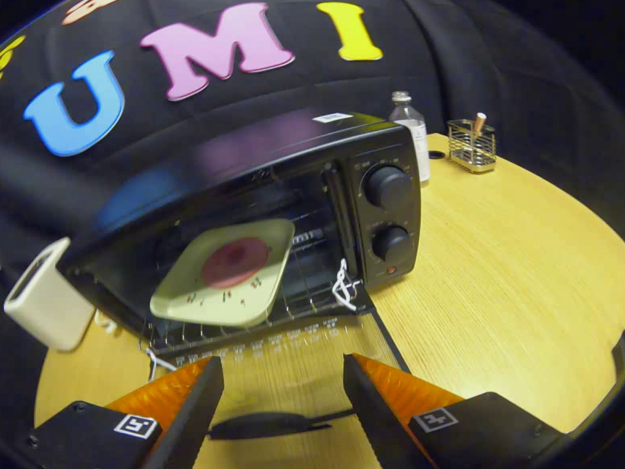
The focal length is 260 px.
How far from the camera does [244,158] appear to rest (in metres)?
0.184

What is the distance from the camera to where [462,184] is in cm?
43.7

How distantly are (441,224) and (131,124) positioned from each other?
0.752 metres

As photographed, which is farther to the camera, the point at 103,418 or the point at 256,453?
the point at 256,453

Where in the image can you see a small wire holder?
(471,147)

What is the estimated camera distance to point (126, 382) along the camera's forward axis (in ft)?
0.731

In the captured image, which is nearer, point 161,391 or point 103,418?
point 103,418

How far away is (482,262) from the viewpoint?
0.281 meters

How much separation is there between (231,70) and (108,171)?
0.461 meters

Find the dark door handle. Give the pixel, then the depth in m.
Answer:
(271, 424), 0.180 m

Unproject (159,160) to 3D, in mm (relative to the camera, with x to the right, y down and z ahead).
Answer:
(-407, -243, 603)

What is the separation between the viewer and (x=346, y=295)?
0.231 m

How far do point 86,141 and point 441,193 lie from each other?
33.77 inches

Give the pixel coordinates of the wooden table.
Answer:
(503,278)

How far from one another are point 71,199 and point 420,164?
2.885 feet

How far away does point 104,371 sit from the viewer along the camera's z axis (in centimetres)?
23.9

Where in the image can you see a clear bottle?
(416,127)

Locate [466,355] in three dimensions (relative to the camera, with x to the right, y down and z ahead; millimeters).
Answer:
(153, 125, 193)

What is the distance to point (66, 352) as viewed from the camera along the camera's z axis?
27.5 centimetres

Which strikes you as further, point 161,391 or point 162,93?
point 162,93

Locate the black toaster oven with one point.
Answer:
[271,189]

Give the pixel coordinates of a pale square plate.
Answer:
[183,299]

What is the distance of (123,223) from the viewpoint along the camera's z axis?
0.505ft
